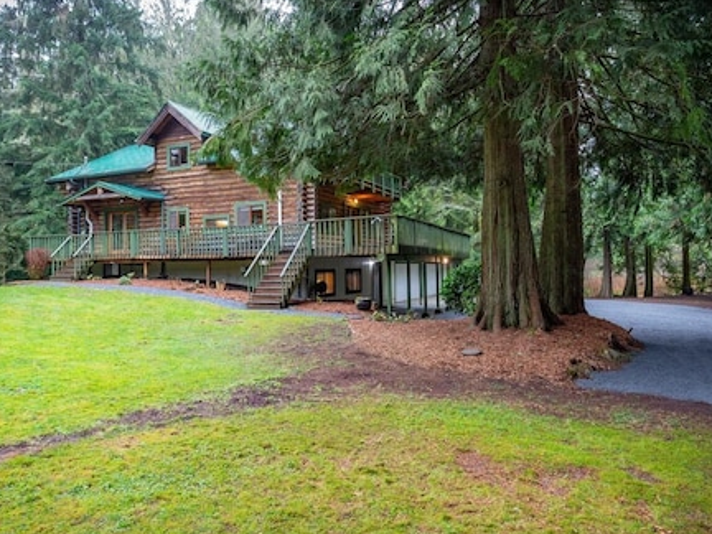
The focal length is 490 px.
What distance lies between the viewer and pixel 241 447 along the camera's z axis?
14.2 feet

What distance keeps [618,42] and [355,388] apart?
217 inches

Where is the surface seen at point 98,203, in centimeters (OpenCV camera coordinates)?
(-1212, -295, 2342)

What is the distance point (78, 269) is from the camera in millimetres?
21144

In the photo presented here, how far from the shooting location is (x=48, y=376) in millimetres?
6910

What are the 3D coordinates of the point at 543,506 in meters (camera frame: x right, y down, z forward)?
(1.26, 1.61, 3.26)

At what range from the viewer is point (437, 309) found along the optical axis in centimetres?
1671

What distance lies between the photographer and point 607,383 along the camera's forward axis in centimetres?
710

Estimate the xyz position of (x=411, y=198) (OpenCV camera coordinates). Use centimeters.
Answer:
(317, -389, 2855)

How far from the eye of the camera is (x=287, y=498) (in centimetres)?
337

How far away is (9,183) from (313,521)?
1233 inches

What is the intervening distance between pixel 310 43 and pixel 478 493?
25.4ft

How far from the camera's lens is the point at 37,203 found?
26.7 m

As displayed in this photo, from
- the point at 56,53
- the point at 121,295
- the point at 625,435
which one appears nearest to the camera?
the point at 625,435

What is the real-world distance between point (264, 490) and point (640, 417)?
4249 mm

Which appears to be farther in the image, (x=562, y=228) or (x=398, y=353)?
(x=562, y=228)

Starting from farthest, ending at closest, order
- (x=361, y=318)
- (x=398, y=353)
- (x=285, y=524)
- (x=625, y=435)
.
(x=361, y=318) > (x=398, y=353) > (x=625, y=435) > (x=285, y=524)

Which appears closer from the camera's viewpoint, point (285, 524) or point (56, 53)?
point (285, 524)

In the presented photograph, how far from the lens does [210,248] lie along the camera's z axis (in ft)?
63.8

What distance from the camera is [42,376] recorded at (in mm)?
6895

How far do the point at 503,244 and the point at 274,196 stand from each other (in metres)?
5.02

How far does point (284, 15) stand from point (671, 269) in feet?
104

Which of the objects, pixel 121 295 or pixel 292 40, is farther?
pixel 121 295
